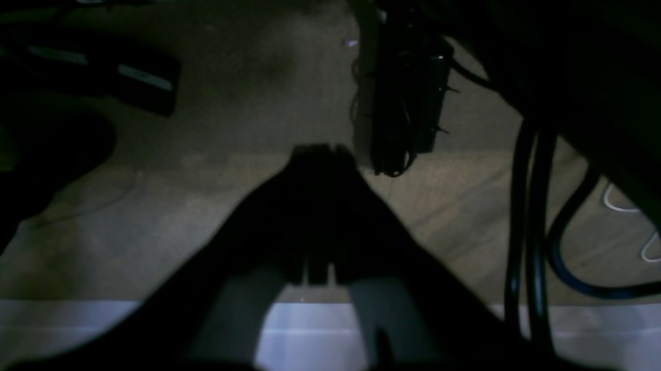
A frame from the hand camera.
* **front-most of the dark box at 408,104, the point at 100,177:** the dark box at 408,104
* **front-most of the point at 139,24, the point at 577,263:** the point at 139,24
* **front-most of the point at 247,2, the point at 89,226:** the point at 247,2
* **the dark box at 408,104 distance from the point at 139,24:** 0.469 metres
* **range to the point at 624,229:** 0.895 metres
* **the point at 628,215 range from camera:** 0.865 metres
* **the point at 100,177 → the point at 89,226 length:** 0.179 metres
